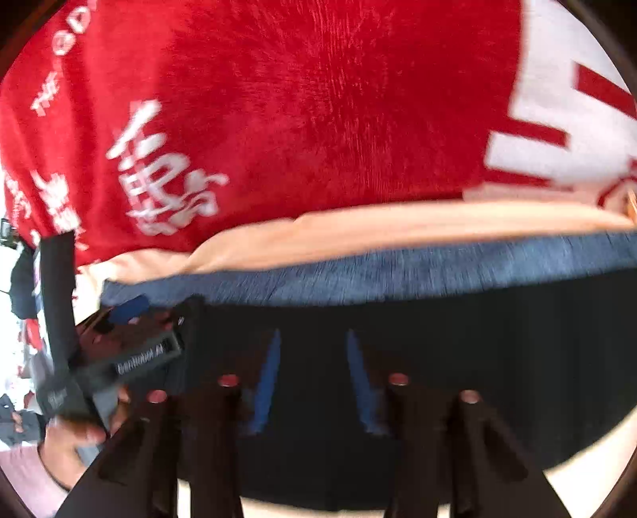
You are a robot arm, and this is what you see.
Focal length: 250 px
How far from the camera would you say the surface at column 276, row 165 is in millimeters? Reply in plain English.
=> 159mm or so.
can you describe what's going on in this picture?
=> a gripper with dark fingers and blue pads points toward layers of fabric in red, peach, blue and black. the red one has white characters and shapes on it. on the left, a person's hand is holding another dark gripper-like device.
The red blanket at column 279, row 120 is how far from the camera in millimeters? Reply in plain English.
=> Estimated at 125mm.
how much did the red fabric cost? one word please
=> unknown
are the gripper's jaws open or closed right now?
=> open, with nothing gripped
